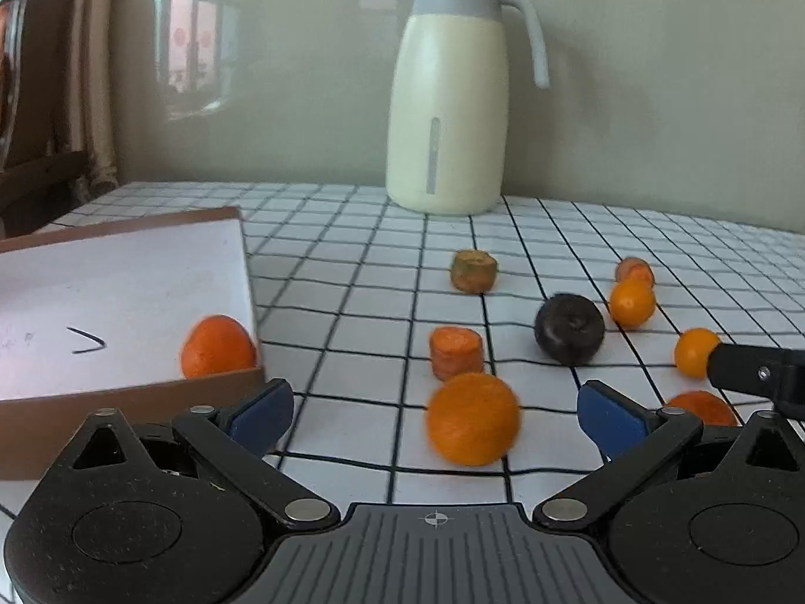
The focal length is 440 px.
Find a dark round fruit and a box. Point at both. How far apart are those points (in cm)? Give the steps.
Dark round fruit: pixel (569, 323), depth ~ 23.6 cm
Box: pixel (80, 318), depth ~ 22.6 cm
Gap in the image plane ~ 31.7 cm
Depth gap = 23.6 - 22.6 = 1.0 cm
Total distance = sqrt(gap in the image plane**2 + depth gap**2) = sqrt(31.7**2 + 1.0**2) = 31.7 cm
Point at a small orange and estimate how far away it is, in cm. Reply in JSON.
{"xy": [634, 297], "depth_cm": 27.0}
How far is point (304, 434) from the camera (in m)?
0.18
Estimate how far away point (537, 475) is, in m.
0.17
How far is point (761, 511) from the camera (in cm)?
4.9
